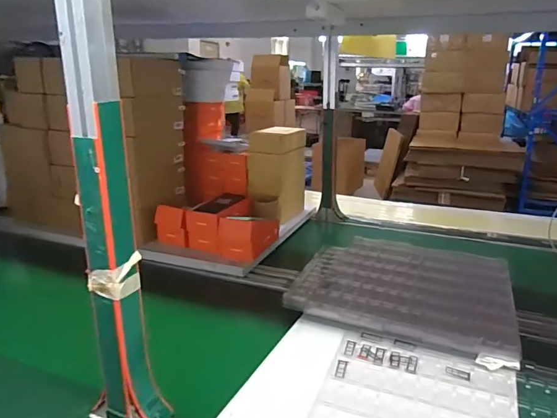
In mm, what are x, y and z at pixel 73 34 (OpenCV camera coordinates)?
(-230, -198, 472)

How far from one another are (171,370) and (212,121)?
817mm

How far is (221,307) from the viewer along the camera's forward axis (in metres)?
1.127

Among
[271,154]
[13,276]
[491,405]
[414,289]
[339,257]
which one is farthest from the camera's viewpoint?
[13,276]

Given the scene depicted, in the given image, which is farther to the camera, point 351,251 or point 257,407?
point 351,251

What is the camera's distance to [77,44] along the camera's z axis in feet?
1.543

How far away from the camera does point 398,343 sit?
0.754 meters

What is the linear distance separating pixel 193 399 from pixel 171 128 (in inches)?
29.30

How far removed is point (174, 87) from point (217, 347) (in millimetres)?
748

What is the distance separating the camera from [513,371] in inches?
26.74

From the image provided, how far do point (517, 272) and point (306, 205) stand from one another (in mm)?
744

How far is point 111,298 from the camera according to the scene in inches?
22.30

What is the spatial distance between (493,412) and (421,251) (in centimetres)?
49.8

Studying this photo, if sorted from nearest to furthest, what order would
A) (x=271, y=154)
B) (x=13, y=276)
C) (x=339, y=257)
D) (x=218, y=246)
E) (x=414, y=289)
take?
(x=414, y=289) < (x=339, y=257) < (x=218, y=246) < (x=271, y=154) < (x=13, y=276)

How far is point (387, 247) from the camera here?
3.511 ft

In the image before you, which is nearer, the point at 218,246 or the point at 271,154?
the point at 218,246

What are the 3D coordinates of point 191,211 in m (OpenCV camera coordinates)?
(-0.237, 0.004, 1.165)

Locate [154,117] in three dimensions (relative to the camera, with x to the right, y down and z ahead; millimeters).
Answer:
(-352, -263, 1194)

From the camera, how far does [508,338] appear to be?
71.7cm

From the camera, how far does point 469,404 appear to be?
24.56 inches

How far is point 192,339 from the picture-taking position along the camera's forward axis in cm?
111.4

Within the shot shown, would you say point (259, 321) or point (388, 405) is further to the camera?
point (259, 321)
